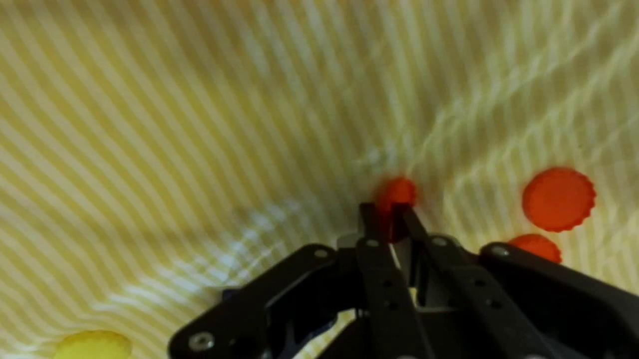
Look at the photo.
- If I drag the yellow disc at column 96, row 344 straight away from the orange disc at column 560, row 193, which way does it move in the image, right or left?
- Left
- Tallying items from right to left across the image, does the orange disc at column 560, row 193 get tallied before the yellow disc at column 96, row 344?
- Yes
- For a person standing where the camera is and facing the same way, which hand, right or left, is nearer to the striped cloth at column 211, row 118?
- Left
